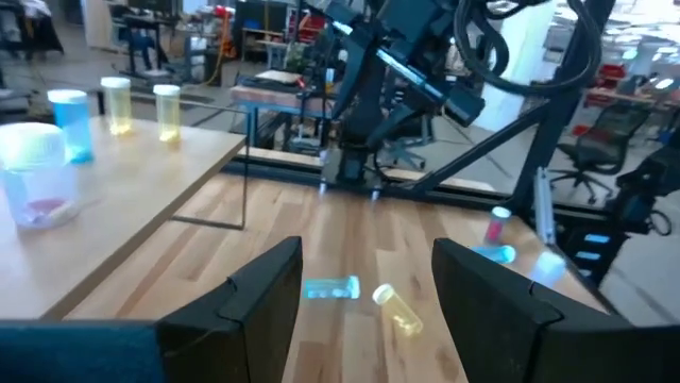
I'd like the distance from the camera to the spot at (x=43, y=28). 4190 millimeters, roughly.
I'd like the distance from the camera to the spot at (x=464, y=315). 85 millimeters, roughly.
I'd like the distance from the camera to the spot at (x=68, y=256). 201 millimeters, roughly.
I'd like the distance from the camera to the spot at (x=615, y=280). 2159 millimeters, roughly.
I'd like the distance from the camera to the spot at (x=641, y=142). 3792 millimeters, roughly.
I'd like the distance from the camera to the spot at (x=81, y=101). 303 millimeters, roughly.
